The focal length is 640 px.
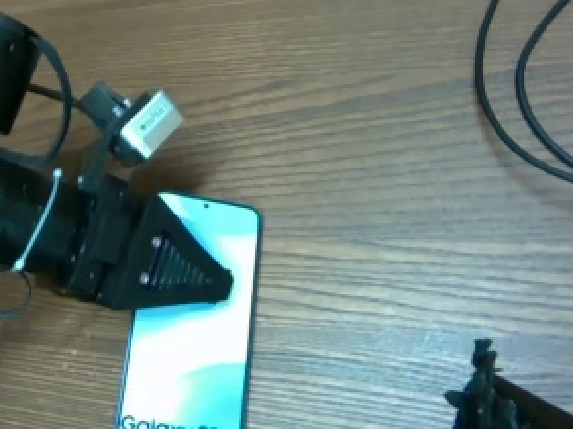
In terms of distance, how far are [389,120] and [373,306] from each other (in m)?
0.125

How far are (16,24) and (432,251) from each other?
0.275 m

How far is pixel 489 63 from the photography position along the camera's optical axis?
44.6 centimetres

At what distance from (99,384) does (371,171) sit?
0.227 m

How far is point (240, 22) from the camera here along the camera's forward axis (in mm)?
491

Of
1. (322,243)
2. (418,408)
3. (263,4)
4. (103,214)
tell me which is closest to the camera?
(103,214)

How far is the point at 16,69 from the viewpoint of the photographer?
0.313m

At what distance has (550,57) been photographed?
1.449ft

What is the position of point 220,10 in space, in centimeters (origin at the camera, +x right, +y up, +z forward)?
(-5.2, 16.2, 49.8)

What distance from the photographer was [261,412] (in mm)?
393

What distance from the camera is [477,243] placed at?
40.9 centimetres

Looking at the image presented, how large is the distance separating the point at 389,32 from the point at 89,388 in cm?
32.2

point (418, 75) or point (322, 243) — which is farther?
point (418, 75)

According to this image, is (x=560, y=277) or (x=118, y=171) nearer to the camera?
(x=560, y=277)

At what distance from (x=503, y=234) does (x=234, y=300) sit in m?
0.163

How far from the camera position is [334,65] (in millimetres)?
465

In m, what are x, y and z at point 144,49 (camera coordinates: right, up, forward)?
(-0.114, 0.133, 0.497)

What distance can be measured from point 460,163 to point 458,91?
52 mm

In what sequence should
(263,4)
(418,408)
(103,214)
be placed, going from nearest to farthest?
(103,214) → (418,408) → (263,4)

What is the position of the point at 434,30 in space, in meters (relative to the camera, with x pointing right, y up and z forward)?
(0.100, 0.128, 0.461)

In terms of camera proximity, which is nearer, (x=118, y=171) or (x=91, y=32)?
(x=118, y=171)

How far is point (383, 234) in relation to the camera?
1.373 feet

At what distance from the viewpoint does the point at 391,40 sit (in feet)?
1.522
